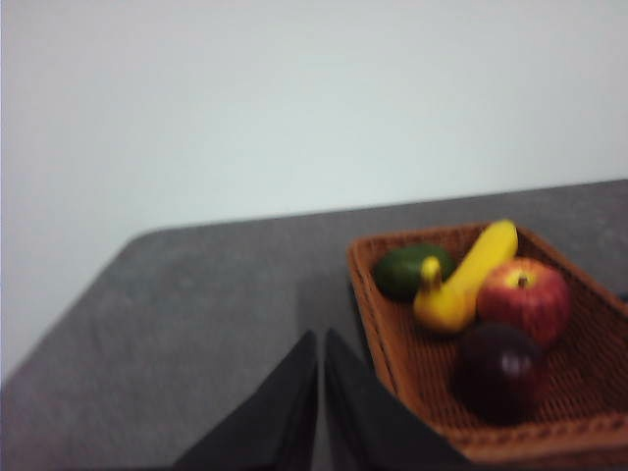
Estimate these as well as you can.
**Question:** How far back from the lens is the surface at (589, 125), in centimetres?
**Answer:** Around 74.6 cm.

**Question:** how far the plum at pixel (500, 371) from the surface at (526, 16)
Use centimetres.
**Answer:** approx 59.8 cm

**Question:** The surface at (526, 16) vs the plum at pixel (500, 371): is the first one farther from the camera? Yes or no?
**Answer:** yes

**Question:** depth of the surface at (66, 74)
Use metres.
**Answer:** Around 0.646 m.

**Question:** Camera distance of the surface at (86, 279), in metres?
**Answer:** Roughly 0.775 m.

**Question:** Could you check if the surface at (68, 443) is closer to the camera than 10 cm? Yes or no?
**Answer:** no

